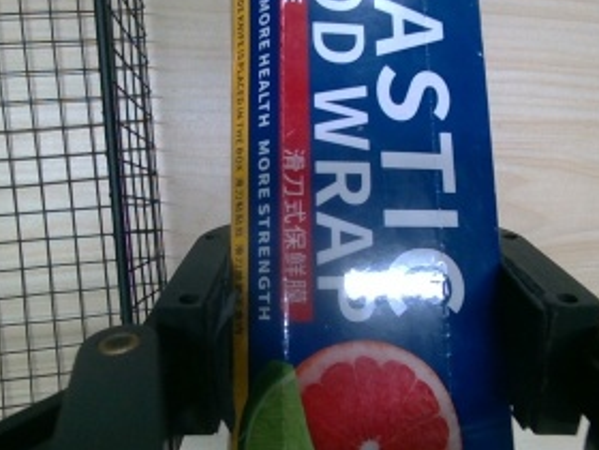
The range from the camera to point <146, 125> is 8.9 in.
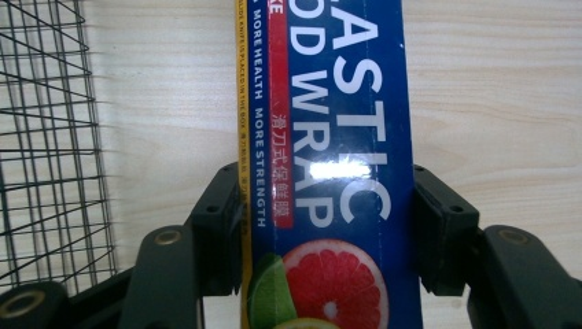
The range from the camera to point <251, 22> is 3.7 in.
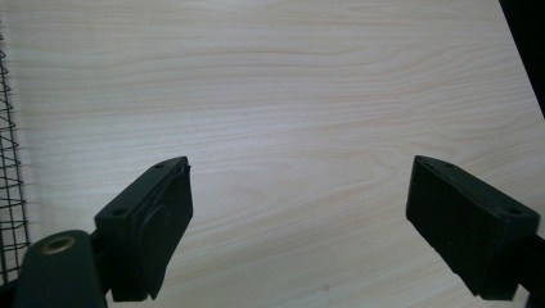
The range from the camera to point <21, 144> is 7.4 in.
